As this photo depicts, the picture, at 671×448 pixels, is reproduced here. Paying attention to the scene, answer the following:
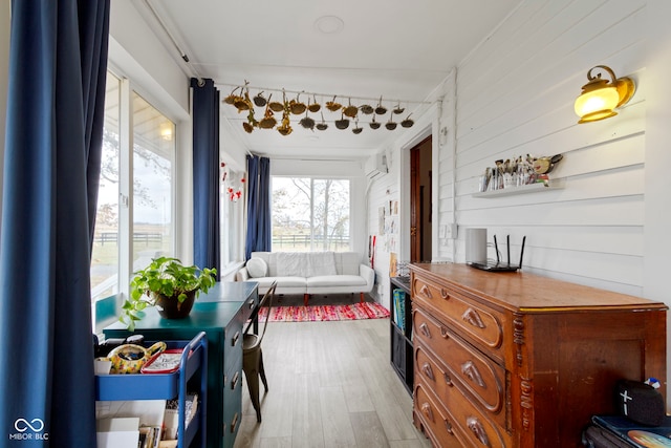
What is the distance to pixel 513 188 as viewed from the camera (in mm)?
1656

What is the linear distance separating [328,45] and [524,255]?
6.31ft

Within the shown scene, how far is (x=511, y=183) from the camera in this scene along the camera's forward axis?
1736 millimetres

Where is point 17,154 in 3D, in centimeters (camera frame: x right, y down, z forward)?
(-95, -21, 88)

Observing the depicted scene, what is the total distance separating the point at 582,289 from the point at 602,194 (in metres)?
0.43

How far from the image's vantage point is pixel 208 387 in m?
1.37

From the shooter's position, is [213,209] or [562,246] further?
[213,209]

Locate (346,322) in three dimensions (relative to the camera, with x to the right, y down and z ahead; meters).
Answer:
(0.15, 1.31, 3.93)

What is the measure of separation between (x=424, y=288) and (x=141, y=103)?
2.26 metres

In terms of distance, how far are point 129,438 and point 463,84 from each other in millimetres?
2899

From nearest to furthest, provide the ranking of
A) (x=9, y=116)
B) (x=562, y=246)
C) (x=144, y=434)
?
(x=9, y=116) → (x=144, y=434) → (x=562, y=246)

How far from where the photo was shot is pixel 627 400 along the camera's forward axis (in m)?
0.87

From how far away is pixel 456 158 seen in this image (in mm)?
2502

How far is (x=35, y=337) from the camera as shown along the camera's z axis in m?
0.88

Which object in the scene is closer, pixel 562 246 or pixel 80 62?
pixel 80 62

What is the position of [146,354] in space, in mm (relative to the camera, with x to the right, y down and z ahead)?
(-730, 502, 1141)

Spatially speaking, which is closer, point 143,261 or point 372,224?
point 143,261

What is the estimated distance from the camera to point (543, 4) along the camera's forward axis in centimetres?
159

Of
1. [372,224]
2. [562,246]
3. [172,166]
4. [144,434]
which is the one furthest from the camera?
[372,224]

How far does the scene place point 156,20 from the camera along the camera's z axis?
5.99ft

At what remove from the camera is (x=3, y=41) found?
3.20 feet

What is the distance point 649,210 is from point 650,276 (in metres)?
0.24

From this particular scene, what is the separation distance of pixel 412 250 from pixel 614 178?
2.73 m
